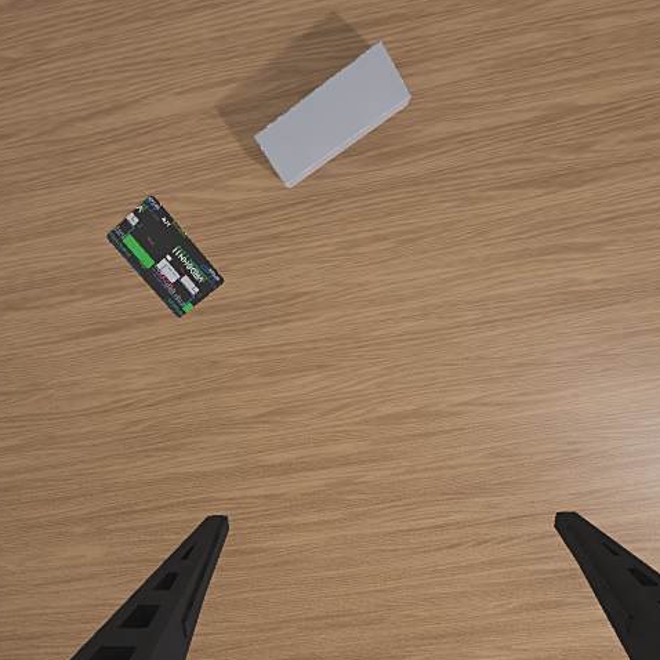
Prompt: Find the depth of the spot at (385, 283).
Response: Close to 329 mm.

Prompt: Range to the card seen at (165, 257)?
Response: 336 mm, roughly.

Prompt: Identify the one closer to the camera: the spot at (133, 229) or the block seen at (334, 116).
Response: The block seen at (334, 116) is nearer.

Prompt: distance camera the spot at (508, 409)
Response: I'd say 353 mm.

Prompt: Is the spot at (261, 552) nearer to the camera than the spot at (595, 276), or the other way round?
Response: That's the spot at (595, 276).

